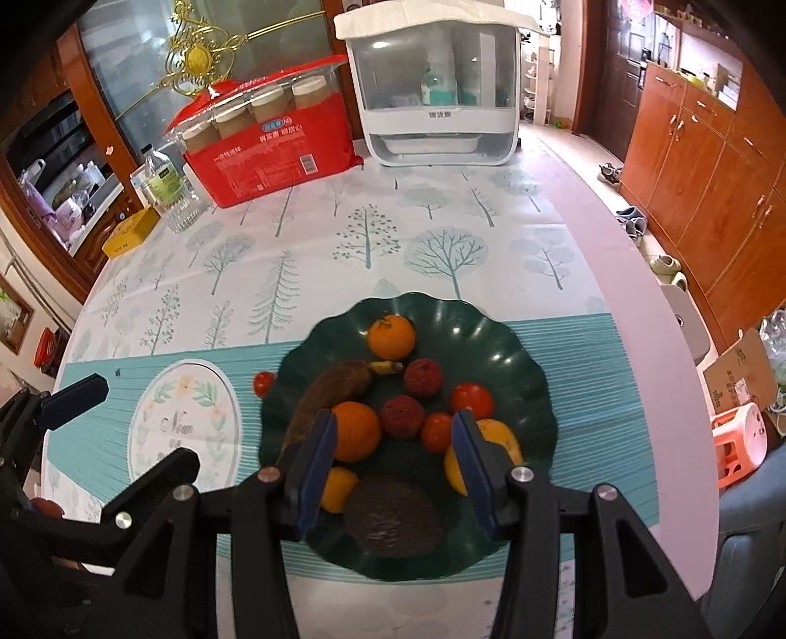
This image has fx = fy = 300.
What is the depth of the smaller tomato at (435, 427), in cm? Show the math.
Actual size ≈ 3.0 cm
Opposite edges: (435, 453), (436, 412)
Size in the image = √((436 - 435)² + (453 - 412)²) = 41 px
Depth = focal length · actual size / size in the image = 300 · 3.0 / 41 = 22.0 cm
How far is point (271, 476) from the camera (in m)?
0.074
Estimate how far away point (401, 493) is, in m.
0.168
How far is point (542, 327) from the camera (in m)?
0.272
